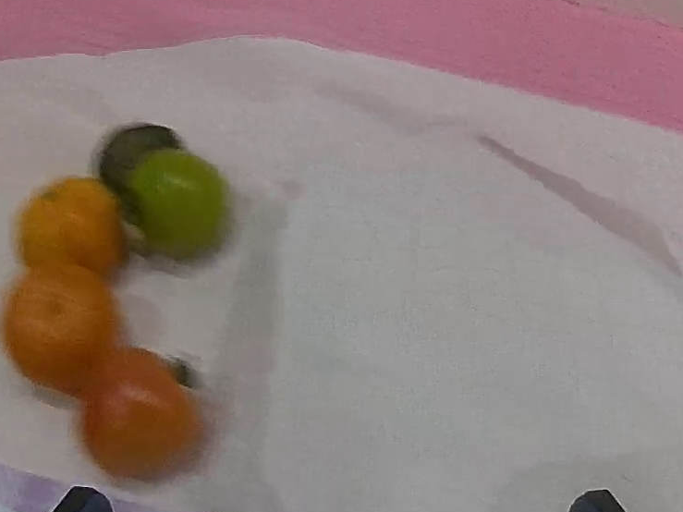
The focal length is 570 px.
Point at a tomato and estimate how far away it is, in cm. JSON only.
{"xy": [139, 416], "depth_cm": 13.7}
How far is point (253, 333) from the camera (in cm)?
17.8
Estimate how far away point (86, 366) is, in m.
0.156
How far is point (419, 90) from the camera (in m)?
0.257
